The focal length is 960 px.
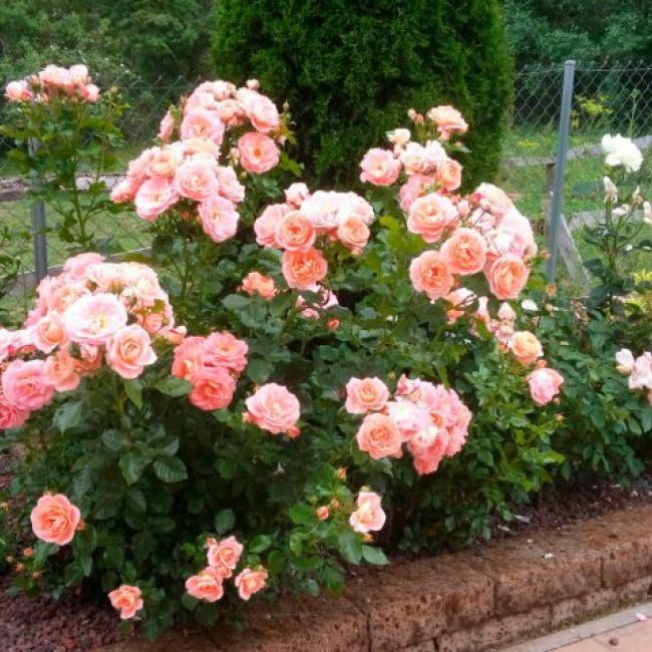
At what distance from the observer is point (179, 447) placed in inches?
88.8

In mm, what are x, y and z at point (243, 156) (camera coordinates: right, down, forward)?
(-202, -412, 2330)

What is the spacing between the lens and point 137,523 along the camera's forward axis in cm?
221

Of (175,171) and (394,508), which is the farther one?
(394,508)

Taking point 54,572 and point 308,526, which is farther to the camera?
point 54,572

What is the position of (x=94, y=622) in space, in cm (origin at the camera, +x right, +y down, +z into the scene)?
(-59, 76, 246)

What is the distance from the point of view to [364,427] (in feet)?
6.74

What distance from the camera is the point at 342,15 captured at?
3229mm

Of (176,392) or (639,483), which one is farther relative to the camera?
(639,483)

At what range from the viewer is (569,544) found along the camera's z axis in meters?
2.94

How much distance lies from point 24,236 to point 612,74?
475 inches

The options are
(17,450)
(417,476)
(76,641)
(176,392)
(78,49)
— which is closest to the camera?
(176,392)

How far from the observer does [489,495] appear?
110 inches

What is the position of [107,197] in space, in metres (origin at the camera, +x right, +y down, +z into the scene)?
(-0.66, -0.39, 2.89)

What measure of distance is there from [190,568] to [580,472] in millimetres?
1589

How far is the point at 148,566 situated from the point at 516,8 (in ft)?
49.2

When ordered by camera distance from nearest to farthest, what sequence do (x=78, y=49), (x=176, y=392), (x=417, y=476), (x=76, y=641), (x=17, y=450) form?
(x=176, y=392) → (x=76, y=641) → (x=417, y=476) → (x=17, y=450) → (x=78, y=49)

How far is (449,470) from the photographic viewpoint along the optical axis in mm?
2830

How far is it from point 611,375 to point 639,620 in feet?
2.55

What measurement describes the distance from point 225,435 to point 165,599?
1.37ft

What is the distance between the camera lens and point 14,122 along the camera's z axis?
2.96 meters

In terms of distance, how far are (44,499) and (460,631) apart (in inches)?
49.5

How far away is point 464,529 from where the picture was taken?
2875mm
